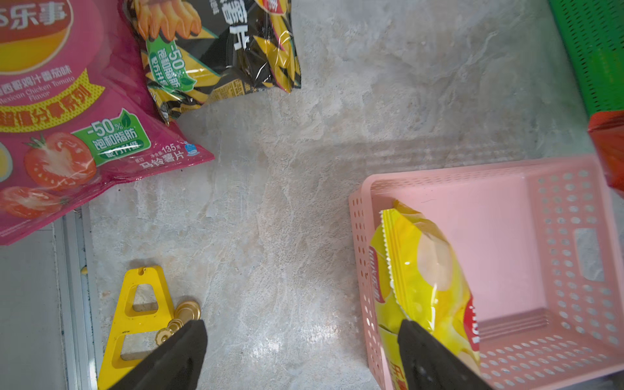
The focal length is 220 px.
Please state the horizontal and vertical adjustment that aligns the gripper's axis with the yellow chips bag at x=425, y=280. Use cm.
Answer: right by 8.2 cm / down by 2.1 cm
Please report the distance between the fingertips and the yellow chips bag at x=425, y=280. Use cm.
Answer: 9.6 cm
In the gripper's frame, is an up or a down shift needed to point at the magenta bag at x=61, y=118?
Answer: up
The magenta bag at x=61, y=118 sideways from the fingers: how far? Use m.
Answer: left by 0.224 m
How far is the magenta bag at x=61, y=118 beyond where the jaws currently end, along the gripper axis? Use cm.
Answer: 15.2 cm
